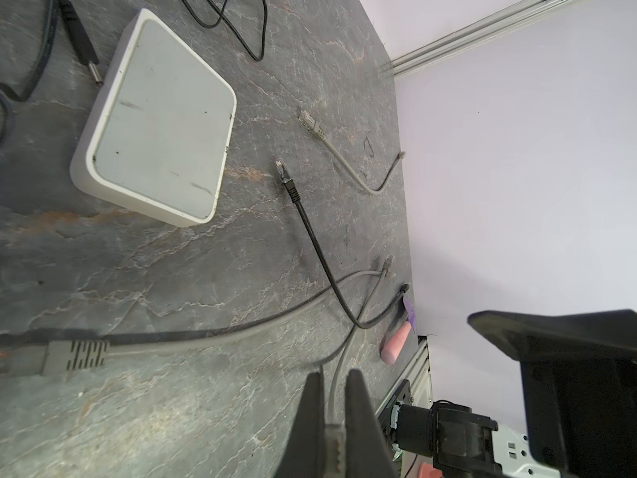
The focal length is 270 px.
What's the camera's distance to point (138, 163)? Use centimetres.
14.5 centimetres

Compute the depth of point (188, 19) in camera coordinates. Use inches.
8.0 inches

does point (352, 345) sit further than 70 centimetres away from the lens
no

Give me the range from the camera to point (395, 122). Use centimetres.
67.3 centimetres

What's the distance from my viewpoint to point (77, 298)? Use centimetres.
13.8 centimetres

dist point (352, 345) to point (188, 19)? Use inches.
14.4 inches

